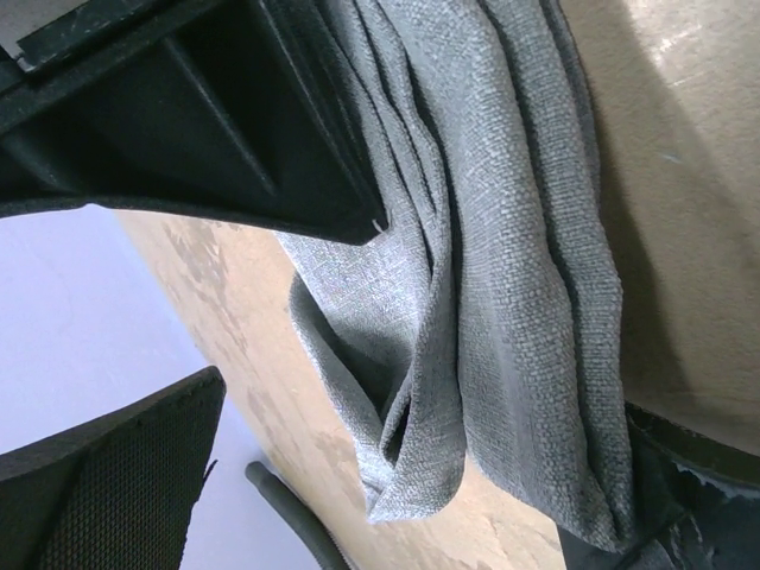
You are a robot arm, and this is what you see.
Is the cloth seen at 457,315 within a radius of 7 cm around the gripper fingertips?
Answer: Yes
